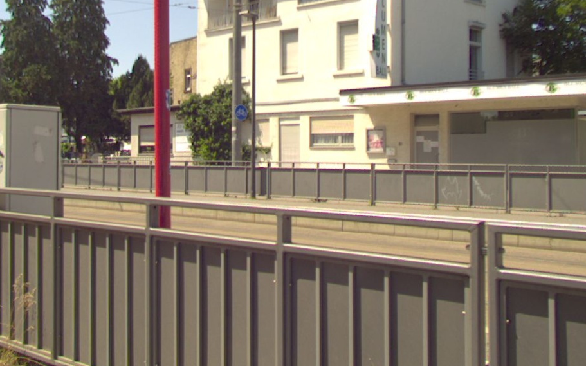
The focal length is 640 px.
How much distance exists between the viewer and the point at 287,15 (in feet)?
94.5

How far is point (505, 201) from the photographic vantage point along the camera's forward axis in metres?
13.1

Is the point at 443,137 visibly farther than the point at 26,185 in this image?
Yes

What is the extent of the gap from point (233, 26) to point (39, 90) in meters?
21.9

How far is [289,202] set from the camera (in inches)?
627

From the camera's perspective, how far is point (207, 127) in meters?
30.9

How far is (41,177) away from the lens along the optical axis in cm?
362

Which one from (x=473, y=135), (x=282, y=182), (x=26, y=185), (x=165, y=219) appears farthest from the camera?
(x=473, y=135)

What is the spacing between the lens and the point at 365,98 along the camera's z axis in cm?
2440

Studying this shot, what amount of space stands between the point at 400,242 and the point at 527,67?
79.8 ft

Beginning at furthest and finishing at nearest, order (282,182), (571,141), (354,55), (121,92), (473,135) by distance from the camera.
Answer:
(121,92)
(354,55)
(473,135)
(571,141)
(282,182)

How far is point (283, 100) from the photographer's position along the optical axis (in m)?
29.0

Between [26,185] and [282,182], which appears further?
[282,182]

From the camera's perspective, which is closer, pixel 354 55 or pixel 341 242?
pixel 341 242

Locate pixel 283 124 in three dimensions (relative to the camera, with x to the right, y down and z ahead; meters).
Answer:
(-0.44, -2.59, 29.07)

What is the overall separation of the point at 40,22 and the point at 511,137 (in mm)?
36197

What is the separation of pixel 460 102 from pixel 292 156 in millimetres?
7803

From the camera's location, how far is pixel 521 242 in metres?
10.3

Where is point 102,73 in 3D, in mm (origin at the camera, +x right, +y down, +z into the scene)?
(-14937, -8349, 48517)

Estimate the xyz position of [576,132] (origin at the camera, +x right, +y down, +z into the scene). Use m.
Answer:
(9.38, -1.69, 22.76)

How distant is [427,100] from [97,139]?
3152 centimetres

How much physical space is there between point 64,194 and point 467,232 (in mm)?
8073

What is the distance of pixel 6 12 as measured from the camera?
44443 millimetres
